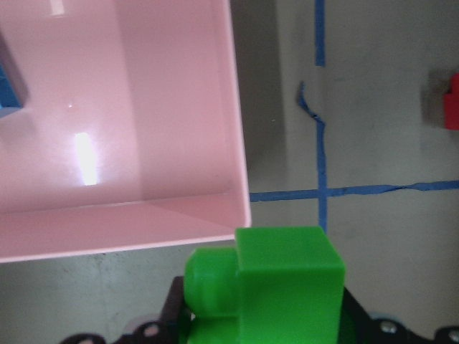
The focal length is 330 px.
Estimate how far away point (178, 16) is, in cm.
32.3
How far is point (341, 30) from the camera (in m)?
0.335
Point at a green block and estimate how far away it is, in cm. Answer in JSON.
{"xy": [273, 288], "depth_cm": 11.7}
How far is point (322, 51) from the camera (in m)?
0.338
